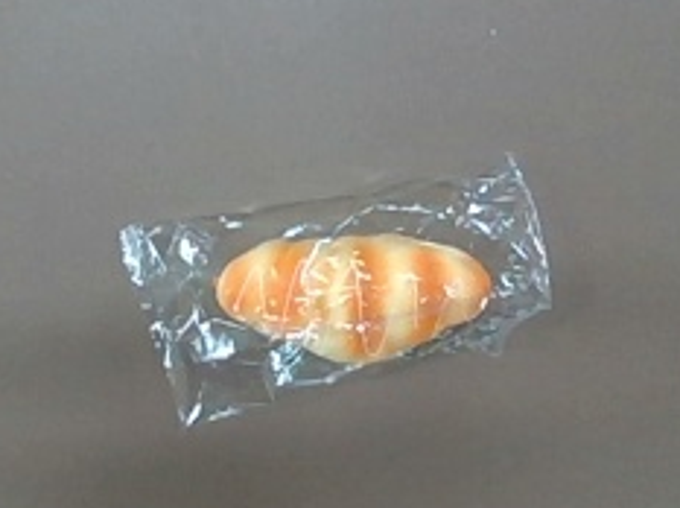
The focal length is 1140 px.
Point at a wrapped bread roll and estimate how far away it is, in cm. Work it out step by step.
Location: (351, 293)
Edges: (223, 309), (488, 292)
Apparent span = √((488 - 223)² + (309 - 292)²) = 266 px
Actual span ≈ 12.7 cm
Distance from the camera = focal length · actual span / apparent span = 1140 · 12.7 / 266 = 54.4 cm
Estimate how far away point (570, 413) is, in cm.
57.7
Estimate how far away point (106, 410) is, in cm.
57.6
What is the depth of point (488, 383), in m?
0.575
